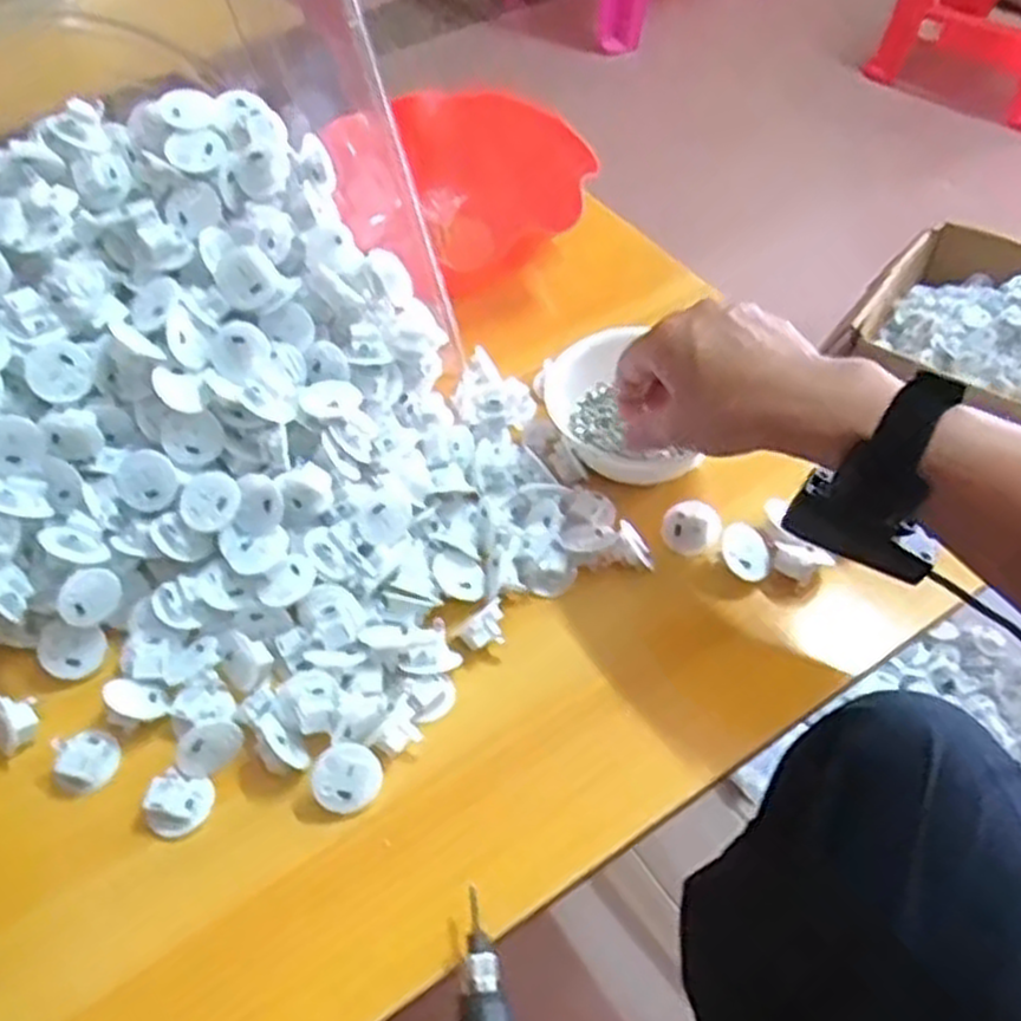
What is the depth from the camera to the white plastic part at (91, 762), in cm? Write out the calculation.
Edge pixels: (53, 762), (120, 762)
Actual size parallel to the image plane ≈ 3.4 cm
Apparent size = 120 - 53 = 67 px
Focal length ≈ 910 px
Distance from the camera = focal length · actual size / apparent size = 910 · 3.4 / 67 = 46.2 cm
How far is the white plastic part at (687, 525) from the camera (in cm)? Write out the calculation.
Edge pixels: (661, 528), (722, 528)
Actual size parallel to the image plane ≈ 3.7 cm
Apparent size = 722 - 661 = 61 px
Distance from the camera = focal length · actual size / apparent size = 910 · 3.7 / 61 = 55.2 cm
